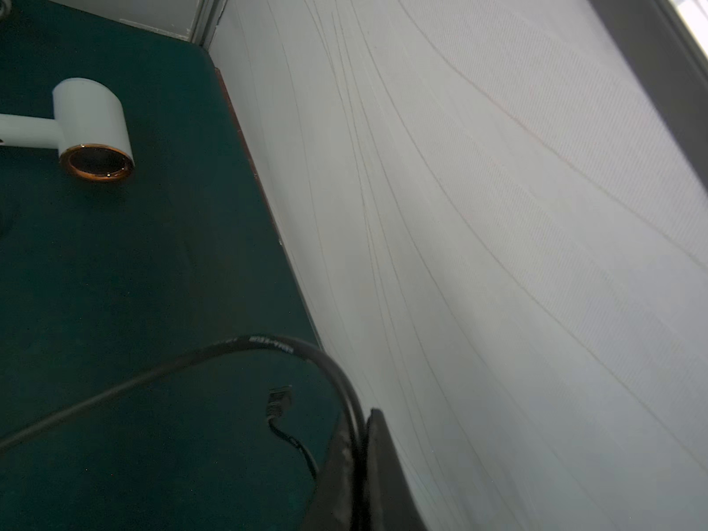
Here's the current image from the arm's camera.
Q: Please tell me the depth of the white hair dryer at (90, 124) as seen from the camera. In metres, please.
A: 0.393 m.
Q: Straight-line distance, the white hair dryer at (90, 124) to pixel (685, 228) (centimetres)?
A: 67.0 cm.
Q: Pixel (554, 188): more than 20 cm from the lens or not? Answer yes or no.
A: Yes.
